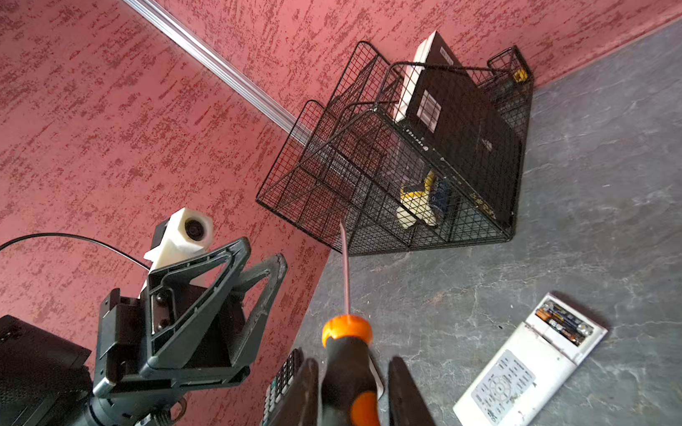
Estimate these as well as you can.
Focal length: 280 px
depth at the point at (434, 323) (centimeters): 39
distance from camera to the point at (647, 304) (centimeters): 23
viewer distance to the point at (631, 47) (centimeters): 36
the point at (182, 296) distance from lens (centimeters): 20
